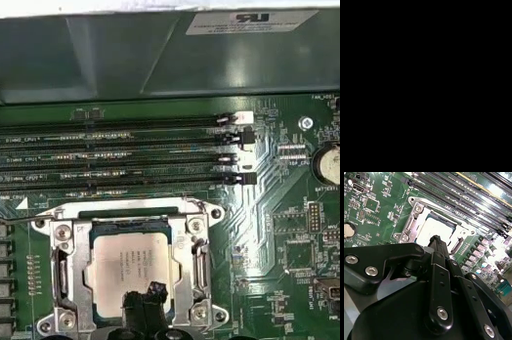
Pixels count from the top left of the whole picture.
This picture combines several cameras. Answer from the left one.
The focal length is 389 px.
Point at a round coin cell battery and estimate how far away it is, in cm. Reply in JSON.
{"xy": [335, 162], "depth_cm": 20.8}
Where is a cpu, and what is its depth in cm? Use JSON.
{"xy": [135, 260], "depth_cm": 20.2}
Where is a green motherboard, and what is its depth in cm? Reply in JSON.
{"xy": [276, 211], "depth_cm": 21.3}
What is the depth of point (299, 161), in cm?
21.4
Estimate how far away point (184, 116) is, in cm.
21.0
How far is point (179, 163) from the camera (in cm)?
20.9
